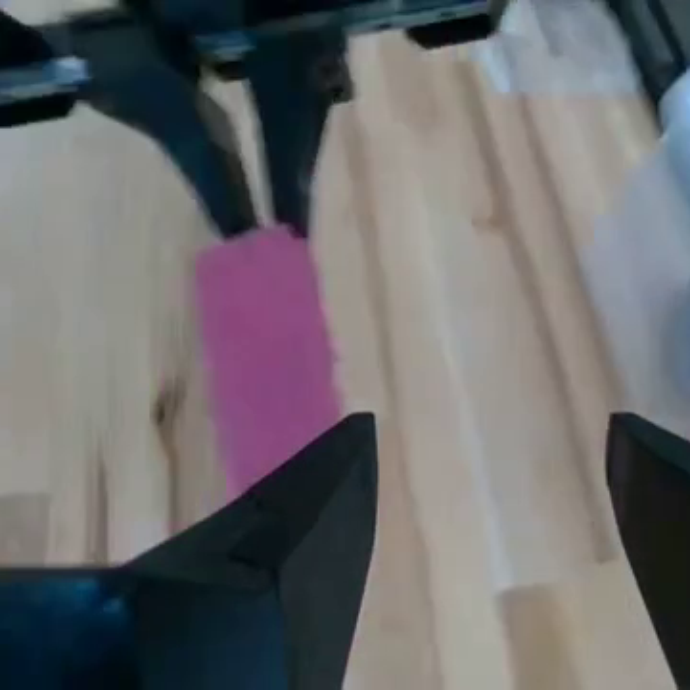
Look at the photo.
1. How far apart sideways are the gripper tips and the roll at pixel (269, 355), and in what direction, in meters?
Just about 0.062 meters to the left.
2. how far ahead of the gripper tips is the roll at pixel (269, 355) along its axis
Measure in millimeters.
77 millimeters.
